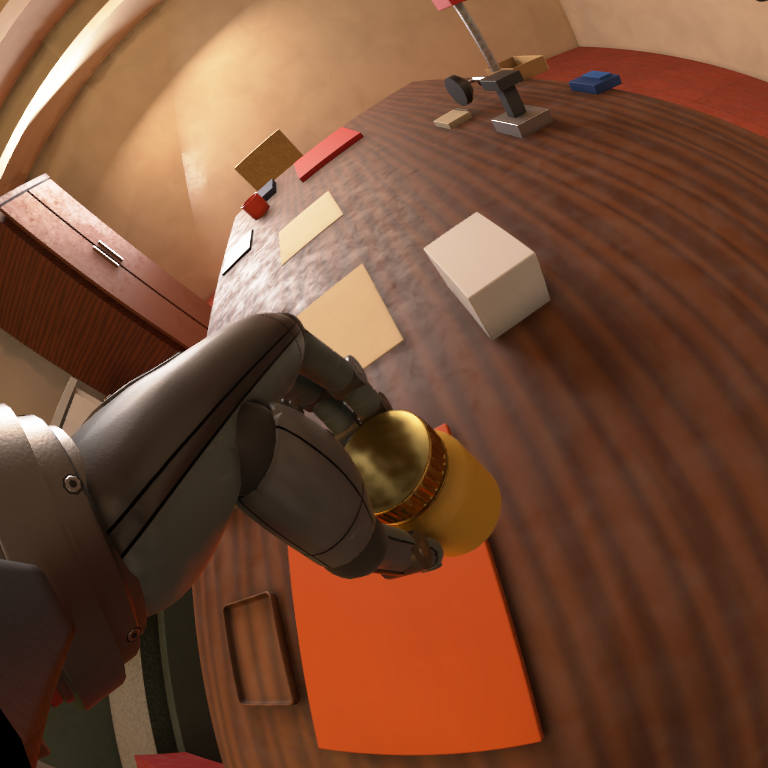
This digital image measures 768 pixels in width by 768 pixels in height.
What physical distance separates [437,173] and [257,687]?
100.5cm

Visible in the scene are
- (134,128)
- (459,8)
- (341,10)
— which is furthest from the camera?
(134,128)

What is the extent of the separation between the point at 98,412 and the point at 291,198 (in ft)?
4.74

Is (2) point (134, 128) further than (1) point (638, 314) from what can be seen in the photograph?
Yes

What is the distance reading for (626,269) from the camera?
335 mm

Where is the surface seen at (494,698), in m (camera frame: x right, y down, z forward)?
(0.094, 0.269, 0.202)

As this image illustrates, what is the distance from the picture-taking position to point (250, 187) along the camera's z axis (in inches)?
127.97

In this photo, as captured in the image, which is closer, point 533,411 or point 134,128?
point 533,411

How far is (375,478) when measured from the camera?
0.538 ft

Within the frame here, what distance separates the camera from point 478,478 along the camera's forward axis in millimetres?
180

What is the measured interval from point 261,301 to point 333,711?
0.86 metres

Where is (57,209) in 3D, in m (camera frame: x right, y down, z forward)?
(-2.720, -1.454, 1.728)

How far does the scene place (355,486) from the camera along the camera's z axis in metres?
0.10

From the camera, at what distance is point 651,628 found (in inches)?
6.80

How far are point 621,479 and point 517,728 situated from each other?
9.44 inches

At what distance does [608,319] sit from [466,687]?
395 millimetres

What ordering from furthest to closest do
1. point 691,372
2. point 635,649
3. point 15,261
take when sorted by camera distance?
point 15,261 → point 691,372 → point 635,649

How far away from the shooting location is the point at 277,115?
9.066 ft

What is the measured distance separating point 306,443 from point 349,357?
0.10 m

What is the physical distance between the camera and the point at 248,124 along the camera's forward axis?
2.74 meters

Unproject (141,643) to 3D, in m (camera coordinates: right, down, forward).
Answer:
(-1.007, 1.078, 0.912)

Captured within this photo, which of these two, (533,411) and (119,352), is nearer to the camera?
(533,411)

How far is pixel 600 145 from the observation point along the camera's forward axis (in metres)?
0.45
